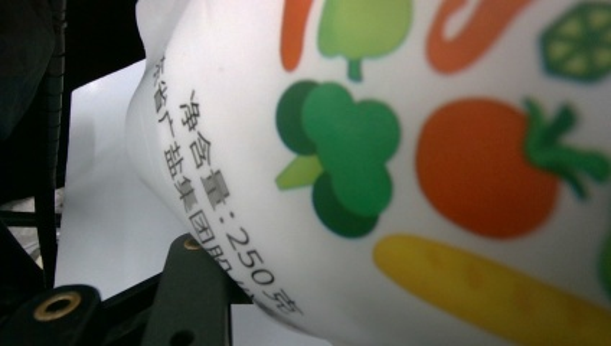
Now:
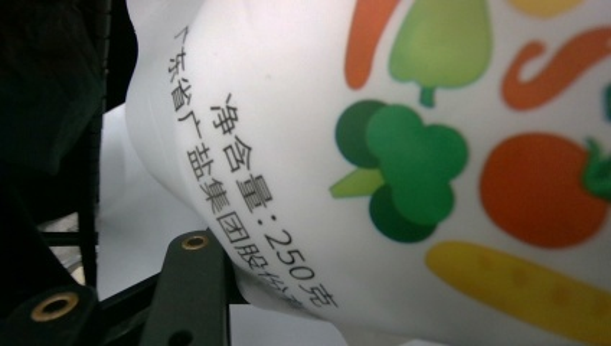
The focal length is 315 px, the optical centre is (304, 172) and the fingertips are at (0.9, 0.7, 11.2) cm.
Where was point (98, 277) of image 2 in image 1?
[57, 261]
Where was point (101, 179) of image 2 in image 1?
[67, 154]
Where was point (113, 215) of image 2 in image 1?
[76, 193]
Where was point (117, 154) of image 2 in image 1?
[87, 128]
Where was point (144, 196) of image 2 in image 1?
[110, 175]
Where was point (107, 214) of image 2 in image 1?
[70, 191]
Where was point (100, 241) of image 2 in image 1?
[62, 223]
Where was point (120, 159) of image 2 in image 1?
[90, 133]
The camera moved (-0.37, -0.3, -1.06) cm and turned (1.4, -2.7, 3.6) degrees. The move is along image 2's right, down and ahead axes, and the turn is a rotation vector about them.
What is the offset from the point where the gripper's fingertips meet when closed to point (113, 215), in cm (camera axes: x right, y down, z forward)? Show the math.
In image 1: (76, 193)
Lens distortion: small
Without the rotation = (76, 193) rotated by (-1.4, 2.7, -3.6) degrees = (99, 213)
Disparity in x = 99 - 113 = -14 px
Pixels from centre = 99 - 304 = -205 px
Depth = (focal length * move right - pixels from centre * move ahead) / disparity = (315 * (-0.37) - (-205) * (-1.06)) / (-14) = (-116.55 - 217.3) / (-14) = -333.85 / (-14) = 23.8 cm
Right of the camera: about -14.6 cm
Down from the camera: about 3.3 cm
Offset = (right, down, depth) - fingertips = (-14.6, 3.3, 23.8) - (0.9, 0.7, 11.2) = (-15.5, 2.6, 12.6) cm
Is that point where the fingertips would close? no
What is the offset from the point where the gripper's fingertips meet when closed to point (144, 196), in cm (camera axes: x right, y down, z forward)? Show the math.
In image 1: (110, 175)
Lens distortion: small
Without the rotation = (110, 175) rotated by (-1.4, 2.7, -3.6) degrees = (131, 194)
Disparity in x = 131 - 144 = -13 px
Pixels from centre = 131 - 304 = -173 px
Depth = (focal length * move right - pixels from centre * move ahead) / disparity = (315 * (-0.37) - (-173) * (-1.06)) / (-13) = (-116.55 - 183.38) / (-13) = -299.93 / (-13) = 23.1 cm
Right of the camera = (x - centre x) * depth / focal length = (144 - 304) * 23.1 / 315 = -11.7 cm
Down from the camera = (y - centre y) * depth / focal length = (196 - 172) * 23.1 / 315 = 1.8 cm
Offset = (right, down, depth) - fingertips = (-11.7, 1.8, 23.1) - (0.9, 0.7, 11.2) = (-12.6, 1.1, 11.9) cm
Is that point where the fingertips would close? no
